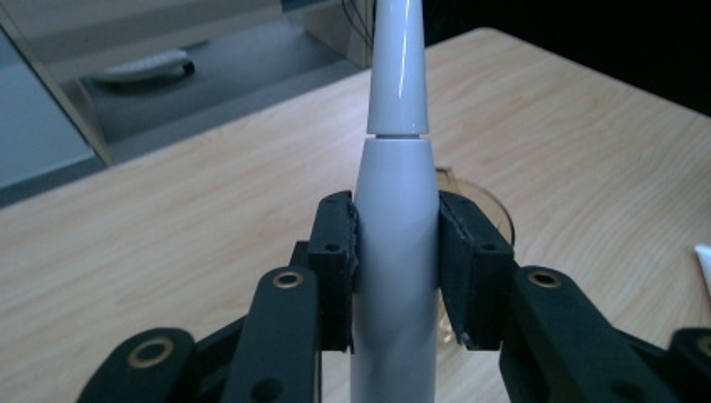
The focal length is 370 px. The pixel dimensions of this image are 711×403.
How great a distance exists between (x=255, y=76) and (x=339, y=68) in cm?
38.1

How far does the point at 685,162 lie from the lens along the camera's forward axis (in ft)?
1.261

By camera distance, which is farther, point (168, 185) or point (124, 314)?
point (168, 185)

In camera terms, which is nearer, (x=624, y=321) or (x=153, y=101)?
(x=624, y=321)

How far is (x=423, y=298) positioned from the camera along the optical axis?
91 millimetres

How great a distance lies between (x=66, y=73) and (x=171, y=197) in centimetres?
104.4

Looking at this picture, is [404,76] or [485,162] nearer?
[404,76]

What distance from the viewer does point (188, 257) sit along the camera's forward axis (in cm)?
32.2

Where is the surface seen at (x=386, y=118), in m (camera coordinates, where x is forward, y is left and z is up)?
(0.092, -0.008, 0.021)

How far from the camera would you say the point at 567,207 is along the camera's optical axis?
1.139ft

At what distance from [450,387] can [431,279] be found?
19.0 cm

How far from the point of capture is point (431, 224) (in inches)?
3.62

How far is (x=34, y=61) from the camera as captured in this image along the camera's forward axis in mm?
1008

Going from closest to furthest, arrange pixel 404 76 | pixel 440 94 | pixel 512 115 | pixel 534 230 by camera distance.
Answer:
1. pixel 404 76
2. pixel 534 230
3. pixel 512 115
4. pixel 440 94

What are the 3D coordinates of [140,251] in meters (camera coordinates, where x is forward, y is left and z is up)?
(0.329, 0.196, -0.045)

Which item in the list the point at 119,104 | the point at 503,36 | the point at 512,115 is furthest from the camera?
the point at 119,104

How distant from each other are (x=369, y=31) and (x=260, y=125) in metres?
1.191

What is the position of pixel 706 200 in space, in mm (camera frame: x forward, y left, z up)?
(347, -337, 1)

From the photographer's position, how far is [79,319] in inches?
11.24

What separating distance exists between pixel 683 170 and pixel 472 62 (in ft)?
0.968

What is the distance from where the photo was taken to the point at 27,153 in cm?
110.9

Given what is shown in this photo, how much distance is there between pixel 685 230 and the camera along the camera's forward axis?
0.324 m

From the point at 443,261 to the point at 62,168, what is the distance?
4.847 feet
